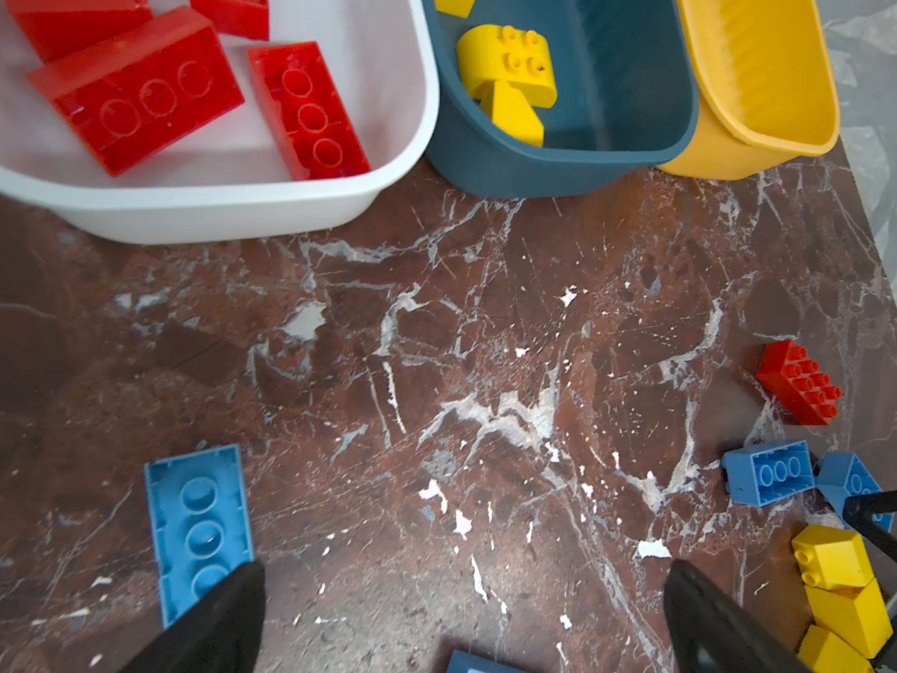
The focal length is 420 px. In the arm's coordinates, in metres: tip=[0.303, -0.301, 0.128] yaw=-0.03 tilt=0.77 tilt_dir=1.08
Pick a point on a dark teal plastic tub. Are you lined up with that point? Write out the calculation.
Dark teal plastic tub: pixel (622, 120)
Spot straight below the gripper: (360, 512)
Gap right in the image ≈ 0.156 m
Gap up in the image ≈ 0.225 m
Image right, in the arm's axes = (cos(yaw), sin(yaw)) = (cos(-0.03), sin(-0.03)) = (1.000, -0.030)
Image up, in the arm's axes = (-sin(yaw), cos(yaw)) = (0.030, 1.000)
Move = gap right * image right + gap up * image up = 0.156 * (1.000, -0.030) + 0.225 * (0.030, 1.000) = (0.163, 0.220) m
Target = tip + move = (0.303, -0.301) + (0.163, 0.220) = (0.466, -0.081) m
Length of the move = sqrt(0.163^2 + 0.220^2) = 0.274 m
Lined up (within 0.02 m)? 0.274 >= 0.02, so no
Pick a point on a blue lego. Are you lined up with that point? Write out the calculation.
Blue lego: pixel (196, 485)
Spot straight below the gripper: (360, 512)
Gap right in the image ≈ -0.066 m
Gap up in the image ≈ 0.015 m
Image right, in the arm's axes = (cos(yaw), sin(yaw)) = (cos(-0.03), sin(-0.03)) = (1.000, -0.030)
Image up, in the arm's axes = (-sin(yaw), cos(yaw)) = (0.030, 1.000)
Move = gap right * image right + gap up * image up = -0.066 * (1.000, -0.030) + 0.015 * (0.030, 1.000) = (-0.066, 0.017) m
Target = tip + move = (0.303, -0.301) + (-0.066, 0.017) = (0.237, -0.284) m
Length of the move = sqrt((-0.066)^2 + 0.017^2) = 0.068 m
Lined up (within 0.02 m)? 0.068 >= 0.02, so no
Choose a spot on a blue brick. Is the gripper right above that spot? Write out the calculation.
Blue brick: pixel (768, 469)
Spot straight below the gripper: (360, 512)
Gap right in the image ≈ 0.272 m
Gap up in the image ≈ 0.012 m
Image right, in the arm's axes = (cos(yaw), sin(yaw)) = (cos(-0.03), sin(-0.03)) = (1.000, -0.030)
Image up, in the arm's axes = (-sin(yaw), cos(yaw)) = (0.030, 1.000)
Move = gap right * image right + gap up * image up = 0.272 * (1.000, -0.030) + 0.012 * (0.030, 1.000) = (0.272, 0.004) m
Target = tip + move = (0.303, -0.301) + (0.272, 0.004) = (0.575, -0.297) m
Length of the move = sqrt(0.272^2 + 0.004^2) = 0.272 m
Lined up (within 0.02 m)? 0.272 >= 0.02, so no
